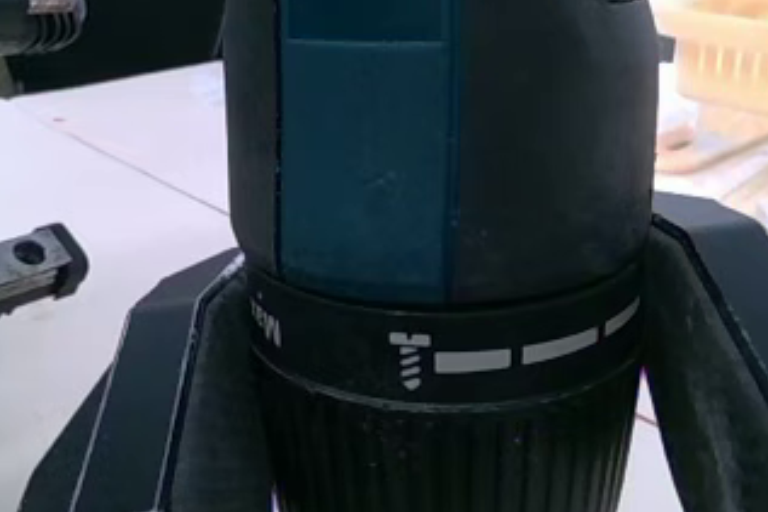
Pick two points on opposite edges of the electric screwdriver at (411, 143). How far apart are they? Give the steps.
Actual span ~ 3.5 cm
Edge pixels: (231, 143), (652, 143)
Span in the image = 652 - 231 = 421 px
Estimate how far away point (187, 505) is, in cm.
6.5
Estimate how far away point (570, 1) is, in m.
0.069
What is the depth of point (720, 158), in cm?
46.3
